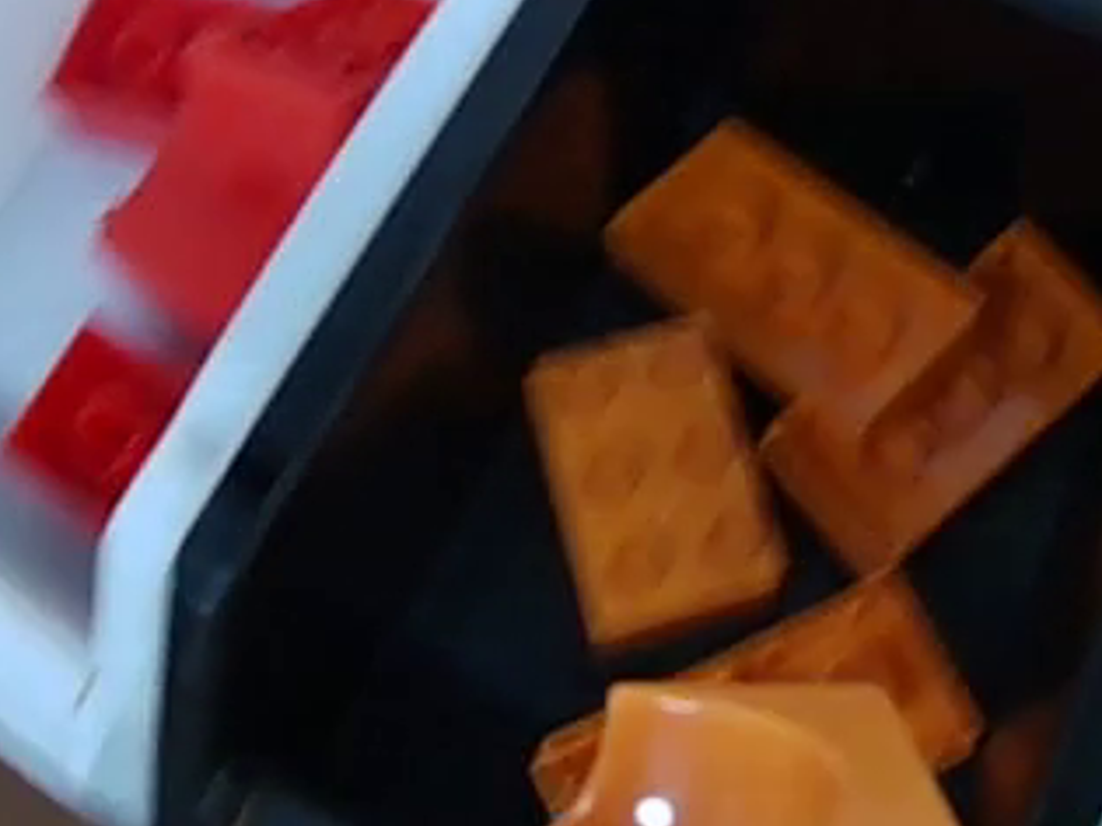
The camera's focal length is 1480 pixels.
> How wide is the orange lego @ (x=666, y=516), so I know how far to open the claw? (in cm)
3 centimetres
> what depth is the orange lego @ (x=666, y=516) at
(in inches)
9 inches
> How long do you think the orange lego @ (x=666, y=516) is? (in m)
0.05 metres
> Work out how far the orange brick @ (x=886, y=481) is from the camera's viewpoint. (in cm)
24 centimetres
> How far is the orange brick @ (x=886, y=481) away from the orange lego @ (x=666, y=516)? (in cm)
4 centimetres
